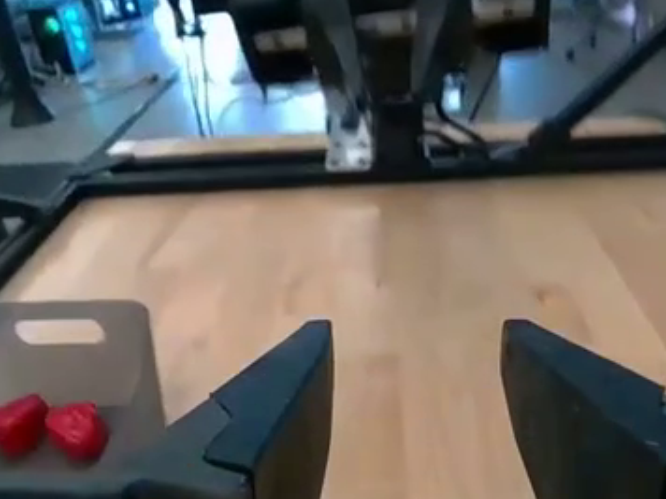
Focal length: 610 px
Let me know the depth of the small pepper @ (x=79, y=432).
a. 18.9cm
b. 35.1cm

b. 35.1cm

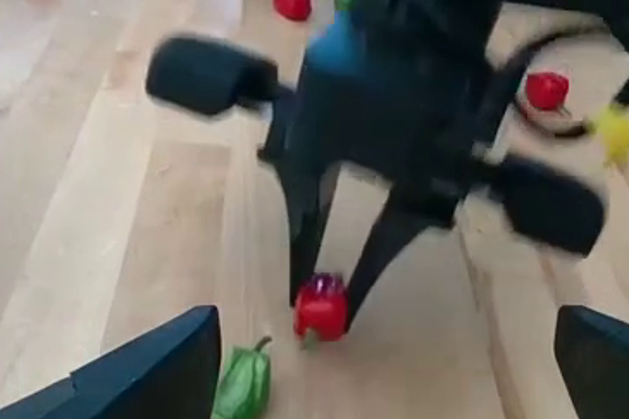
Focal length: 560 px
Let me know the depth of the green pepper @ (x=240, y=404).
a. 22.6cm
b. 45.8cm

a. 22.6cm

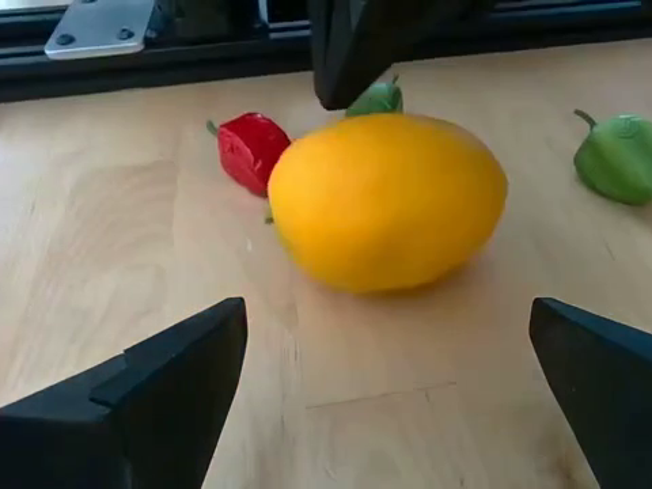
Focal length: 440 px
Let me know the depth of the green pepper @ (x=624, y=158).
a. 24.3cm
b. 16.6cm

b. 16.6cm

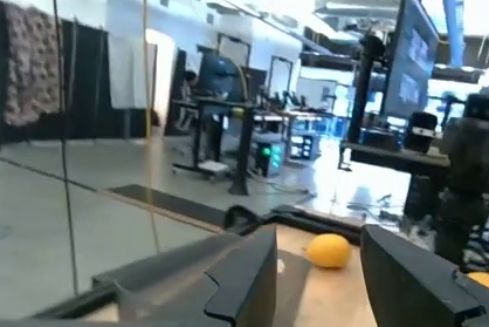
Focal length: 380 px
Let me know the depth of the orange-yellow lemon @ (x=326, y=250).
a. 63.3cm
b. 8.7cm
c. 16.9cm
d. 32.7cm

a. 63.3cm

